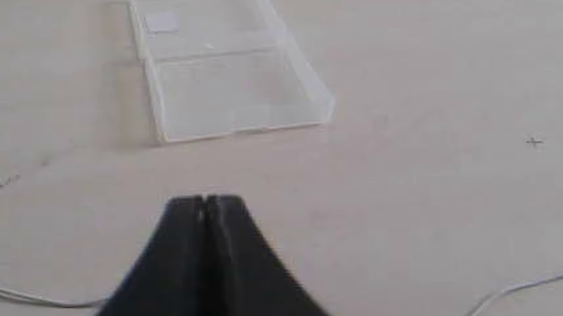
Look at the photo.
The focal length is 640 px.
**Question:** I want to know how far the translucent plastic tub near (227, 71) is from the camera. Roughly is fine. Use a full sentence.
**Answer:** By my estimate, the translucent plastic tub is 0.46 m from the camera.

**Question:** If the gripper were to line up with the translucent plastic tub, would it shift left or right? Use a full sentence.
**Answer:** Relative to my fingers, the translucent plastic tub is on my right.

